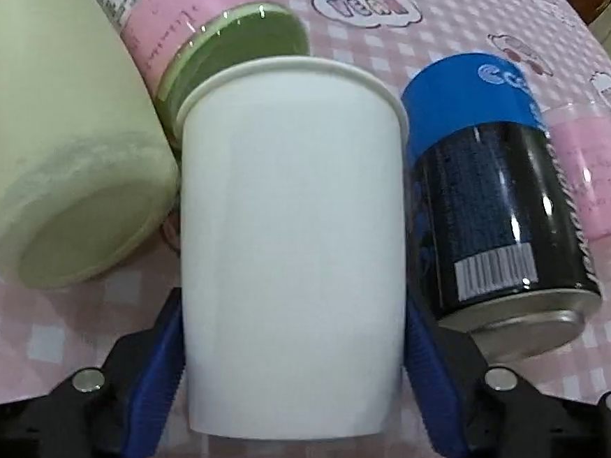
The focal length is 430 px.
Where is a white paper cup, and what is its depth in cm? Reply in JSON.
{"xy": [293, 146], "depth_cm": 9.9}
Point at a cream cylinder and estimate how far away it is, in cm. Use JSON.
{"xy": [45, 139], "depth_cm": 8.4}
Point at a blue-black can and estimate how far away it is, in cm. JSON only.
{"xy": [503, 266], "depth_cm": 11.1}
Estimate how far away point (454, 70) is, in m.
0.163
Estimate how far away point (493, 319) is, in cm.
11.0
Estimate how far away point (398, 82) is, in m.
0.242
